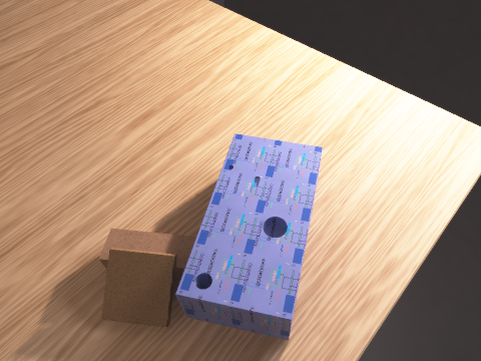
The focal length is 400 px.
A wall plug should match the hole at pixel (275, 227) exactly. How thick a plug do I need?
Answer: 0.026 metres
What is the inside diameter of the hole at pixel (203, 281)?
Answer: 0.017 metres
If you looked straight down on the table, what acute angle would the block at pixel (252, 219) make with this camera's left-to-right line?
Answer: 75 deg
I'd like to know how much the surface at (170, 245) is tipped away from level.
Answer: 0 deg
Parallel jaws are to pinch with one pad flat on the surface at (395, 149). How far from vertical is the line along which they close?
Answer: 0 deg
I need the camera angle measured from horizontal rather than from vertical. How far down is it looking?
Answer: 53 deg
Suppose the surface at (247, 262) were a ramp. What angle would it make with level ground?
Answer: 0 deg
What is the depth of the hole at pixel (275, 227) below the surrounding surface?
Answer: 0.016 metres
